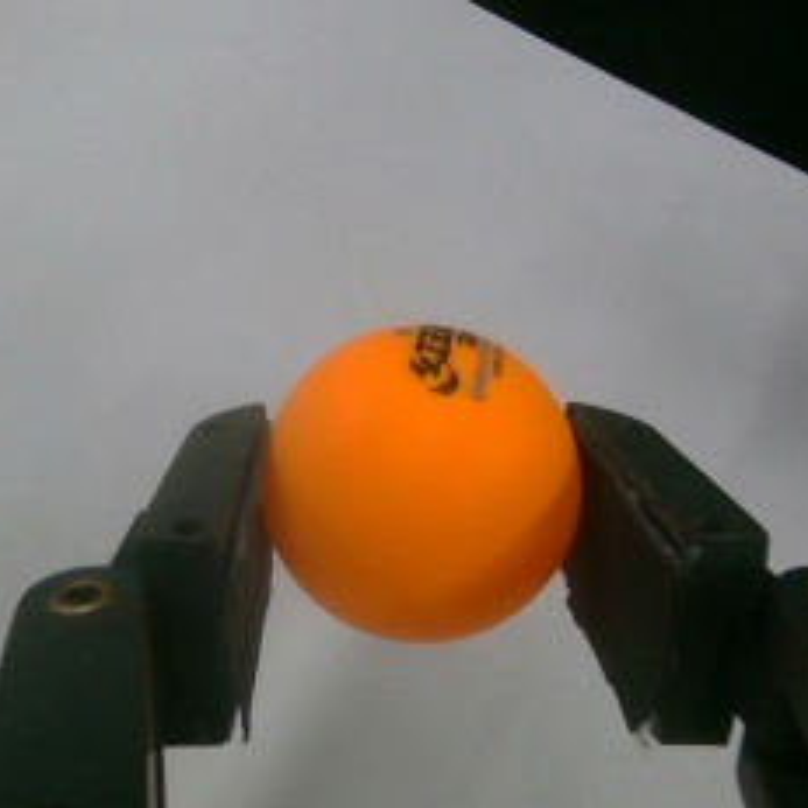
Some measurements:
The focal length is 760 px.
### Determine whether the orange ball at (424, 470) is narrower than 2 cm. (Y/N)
N

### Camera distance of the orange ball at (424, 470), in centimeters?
7.0 cm

